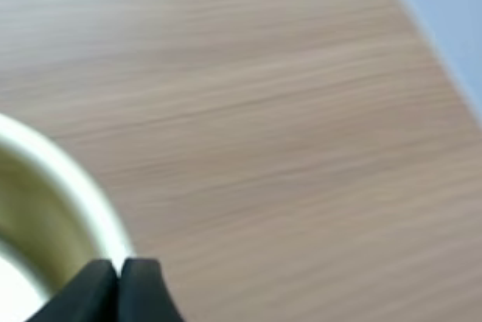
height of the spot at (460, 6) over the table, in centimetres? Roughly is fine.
3 cm.
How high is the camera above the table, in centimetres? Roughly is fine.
26 cm.
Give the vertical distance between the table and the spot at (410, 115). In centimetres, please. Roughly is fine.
0 cm.
